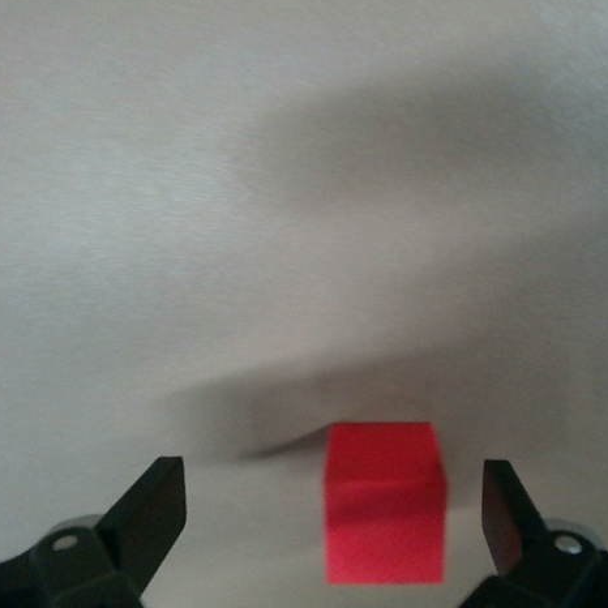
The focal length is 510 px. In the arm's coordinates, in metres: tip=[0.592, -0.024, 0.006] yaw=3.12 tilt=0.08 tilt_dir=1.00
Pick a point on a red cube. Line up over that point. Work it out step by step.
Red cube: pixel (385, 517)
Where the gripper would land: (334, 491)
Gap right in the image ≈ 0.016 m
Gap up in the image ≈ 0.005 m (measured parallel to the ground, though from here the point appears below the landing spot)
Image right, in the arm's axes = (cos(yaw), sin(yaw)) = (cos(3.12), sin(3.12)) = (-1.000, 0.022)
Image up, in the arm's axes = (-sin(yaw), cos(yaw)) = (-0.022, -1.000)
Move = gap right × image right + gap up × image up = 0.016 × (-1.000, 0.022) + 0.005 × (-0.022, -1.000) = (-0.016, -0.005) m
Target = tip + move = (0.592, -0.024) + (-0.016, -0.005) = (0.576, -0.029) m
Length of the move = √((-0.016)² + (-0.005)²) = 0.017 m
Lined up before the move (within 0.02 m)? 0.017 < 0.02, so yes
